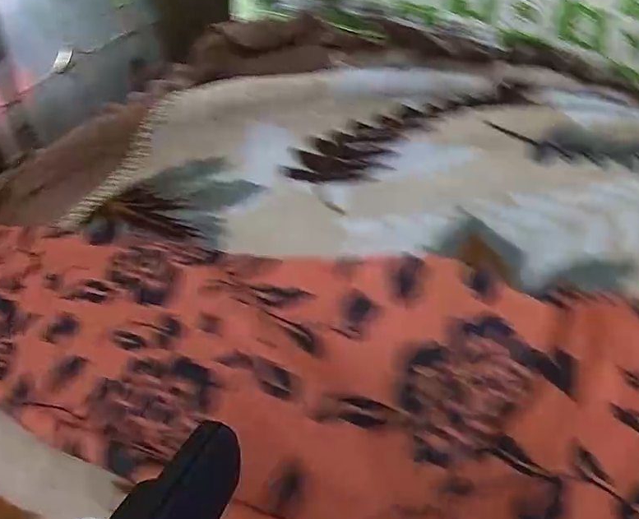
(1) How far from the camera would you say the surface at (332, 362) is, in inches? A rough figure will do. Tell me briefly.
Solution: The distance between the lens and the surface at (332, 362) is 9 in.
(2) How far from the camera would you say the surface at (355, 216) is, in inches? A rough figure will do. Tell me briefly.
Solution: The distance between the lens and the surface at (355, 216) is 12 in.
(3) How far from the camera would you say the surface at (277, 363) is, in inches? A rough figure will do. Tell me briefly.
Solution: The distance between the lens and the surface at (277, 363) is 9 in.
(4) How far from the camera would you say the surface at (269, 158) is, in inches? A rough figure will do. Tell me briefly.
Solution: The distance between the lens and the surface at (269, 158) is 15 in.
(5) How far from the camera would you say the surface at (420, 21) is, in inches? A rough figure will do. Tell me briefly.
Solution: The distance between the lens and the surface at (420, 21) is 16 in.
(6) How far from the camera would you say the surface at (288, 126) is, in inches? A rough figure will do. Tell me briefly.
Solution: The distance between the lens and the surface at (288, 126) is 15 in.
